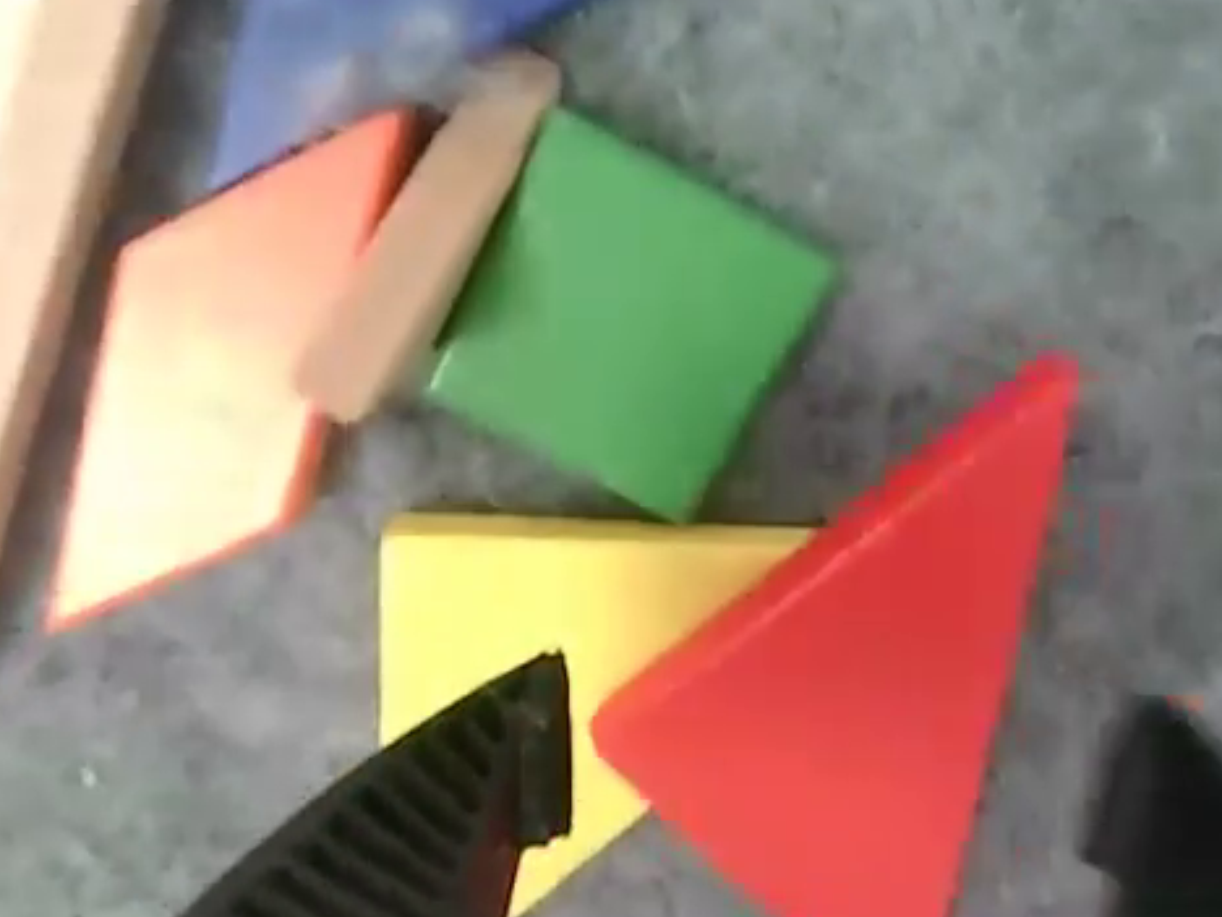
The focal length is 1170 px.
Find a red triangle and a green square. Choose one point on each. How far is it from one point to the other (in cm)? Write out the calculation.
Red triangle: pixel (810, 735), depth ≈ 13.8 cm
Green square: pixel (630, 312), depth ≈ 13.2 cm
Gap in the image plane ≈ 5.3 cm
Depth gap = 13.8 − 13.2 = 0.6 cm
Straight-line distance = √(gap in the image plane² + depth gap²) = √(5.3² + 0.6²) = 5.3 cm
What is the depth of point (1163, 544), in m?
0.15
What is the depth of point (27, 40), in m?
0.12
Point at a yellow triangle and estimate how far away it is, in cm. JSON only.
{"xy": [479, 591], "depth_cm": 14.1}
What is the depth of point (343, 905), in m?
0.09
